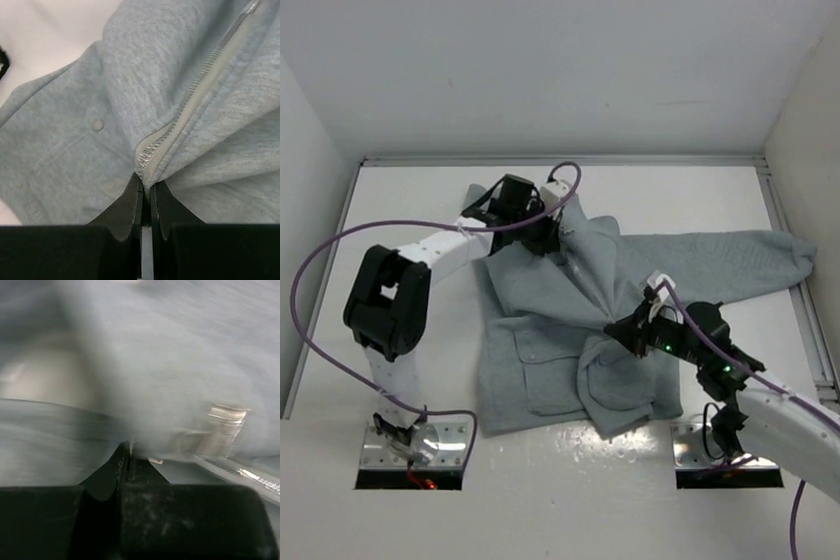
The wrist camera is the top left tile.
<question>Q: distance between the spot at (149, 198) and the spot at (256, 194)? I need it in centimeters.</question>
<answer>15.1</answer>
<question>What's the straight distance from the spot at (21, 30) over to the spot at (30, 149)? I need it in centimeters.</question>
<answer>29.5</answer>
<question>Depth reading at the spot at (269, 127)? I need it in centimeters.</question>
<answer>19.7</answer>
<question>Along the viewing direction, how far away is the spot at (21, 30)? I need it in centimeters.</question>
<answer>50.5</answer>
<question>how far away is the spot at (149, 198) from the camera in this shot
I need it in centimeters.</question>
<answer>10.6</answer>
<question>Which object has the greater depth, the spot at (100, 194) or the spot at (30, 149)?</question>
<answer>spot at (30, 149)</answer>
<question>How much depth separates the spot at (144, 194) from the spot at (256, 194)? I need it in centimeters.</question>
<answer>10.9</answer>
